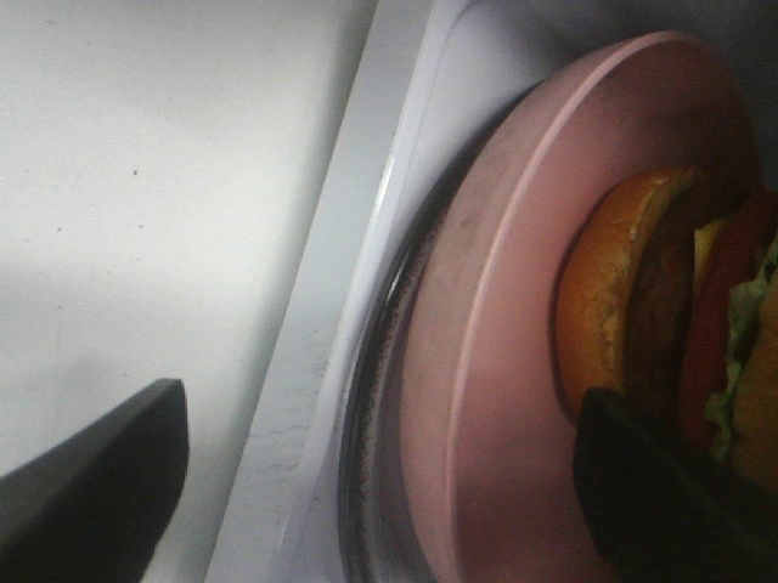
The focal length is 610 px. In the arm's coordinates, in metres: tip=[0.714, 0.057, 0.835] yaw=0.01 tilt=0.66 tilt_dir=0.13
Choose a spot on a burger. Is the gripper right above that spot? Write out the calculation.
Burger: at (650, 304)
Where the gripper would land: (207, 306)
Gap right in the image ≈ 0.102 m
Gap up in the image ≈ 0.003 m
Image right, in the arm's axes = (cos(yaw), sin(yaw)) = (cos(0.01), sin(0.01)) = (1.000, 0.010)
Image up, in the arm's axes = (-sin(yaw), cos(yaw)) = (-0.010, 1.000)
Move = gap right * image right + gap up * image up = 0.102 * (1.000, 0.010) + 0.003 * (-0.010, 1.000) = (0.102, 0.004) m
Target = tip + move = (0.714, 0.057) + (0.102, 0.004) = (0.816, 0.061) m
Distance to move = sqrt(0.102^2 + 0.004^2) = 0.102 m
Lined up (within 0.02 m)? 0.102 >= 0.02, so no
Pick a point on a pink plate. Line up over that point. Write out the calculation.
Pink plate: at (511, 364)
Where the gripper would land: (207, 306)
Gap right in the image ≈ 0.078 m
Gap up in the image ≈ -0.021 m
Image right, in the arm's axes = (cos(yaw), sin(yaw)) = (cos(0.01), sin(0.01)) = (1.000, 0.010)
Image up, in the arm's axes = (-sin(yaw), cos(yaw)) = (-0.010, 1.000)
Move = gap right * image right + gap up * image up = 0.078 * (1.000, 0.010) + (-0.021) * (-0.010, 1.000) = (0.078, -0.020) m
Target = tip + move = (0.714, 0.057) + (0.078, -0.020) = (0.792, 0.037) m
Distance to move = sqrt(0.078^2 + (-0.020)^2) = 0.081 m
Already lined up (within 0.02 m)? 0.081 >= 0.02, so no
